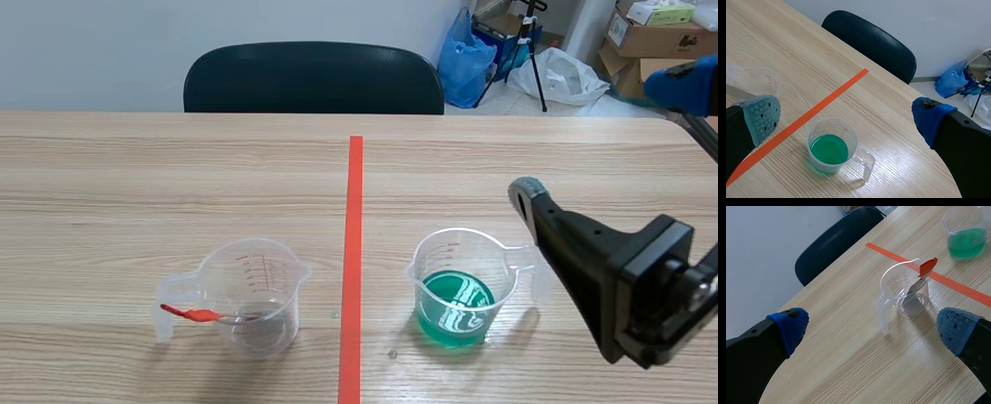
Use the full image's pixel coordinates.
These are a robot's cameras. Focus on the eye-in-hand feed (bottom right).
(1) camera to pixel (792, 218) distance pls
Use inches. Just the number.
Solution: 43.5
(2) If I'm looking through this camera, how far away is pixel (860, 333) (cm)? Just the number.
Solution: 39.0
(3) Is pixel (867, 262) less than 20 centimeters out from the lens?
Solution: Nope.
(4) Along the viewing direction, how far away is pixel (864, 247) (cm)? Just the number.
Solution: 60.1
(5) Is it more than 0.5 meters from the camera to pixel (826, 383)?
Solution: Nope.
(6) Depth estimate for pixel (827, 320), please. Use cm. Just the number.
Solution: 47.1
